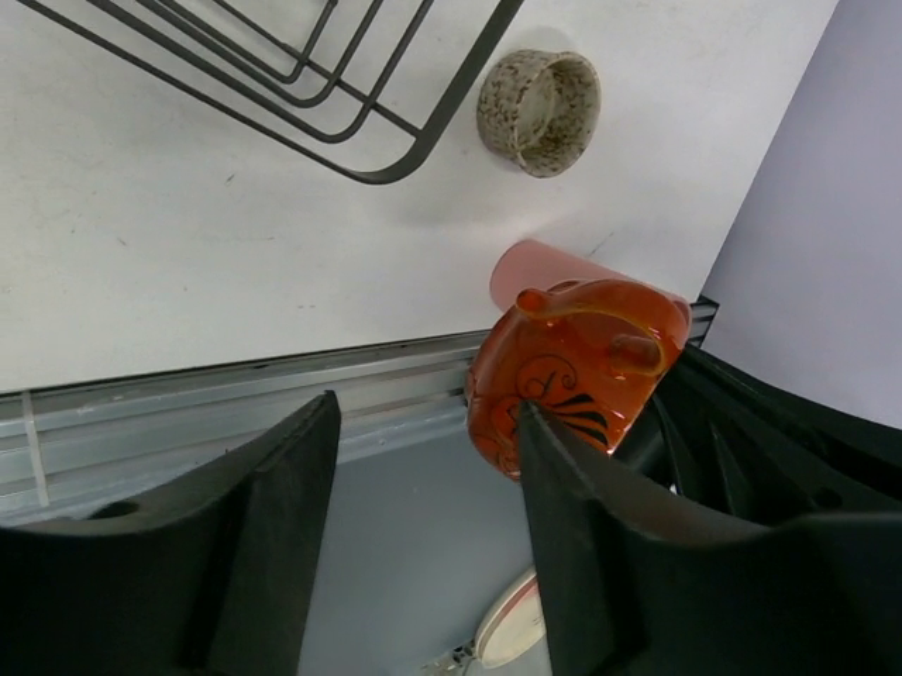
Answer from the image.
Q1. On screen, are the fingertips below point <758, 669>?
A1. No.

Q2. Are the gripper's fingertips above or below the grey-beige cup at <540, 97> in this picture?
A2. In the picture, the gripper's fingertips are below the grey-beige cup at <540, 97>.

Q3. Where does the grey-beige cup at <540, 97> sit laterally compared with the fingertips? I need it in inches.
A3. 2.4 inches to the right.

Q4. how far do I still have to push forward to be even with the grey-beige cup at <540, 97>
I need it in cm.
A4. The grey-beige cup at <540, 97>: 26.8 centimeters.

